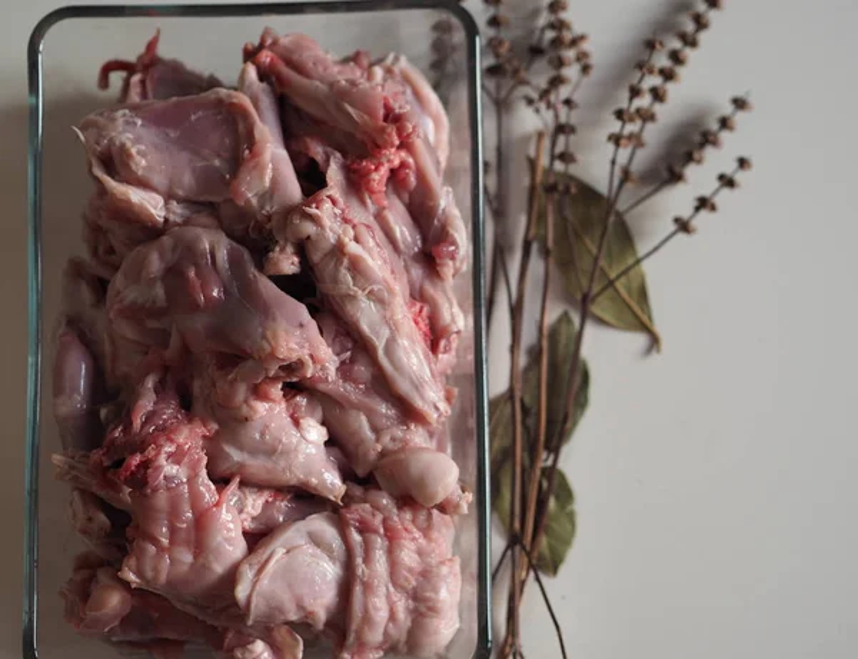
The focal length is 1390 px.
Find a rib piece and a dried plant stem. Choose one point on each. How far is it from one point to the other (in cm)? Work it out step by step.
Rib piece: at (363, 288), depth: about 44.9 cm
Dried plant stem: at (661, 242), depth: about 54.4 cm
Offset in the image plane: about 11.4 cm
Depth offset = 54.4 - 44.9 = 9.5 cm
Distance = sqrt(offset in the image plane^2 + depth offset^2) = sqrt(11.4^2 + 9.5^2) = 14.8 cm
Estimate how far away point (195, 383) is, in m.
0.453
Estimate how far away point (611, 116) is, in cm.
54.1
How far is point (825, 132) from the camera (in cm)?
55.1
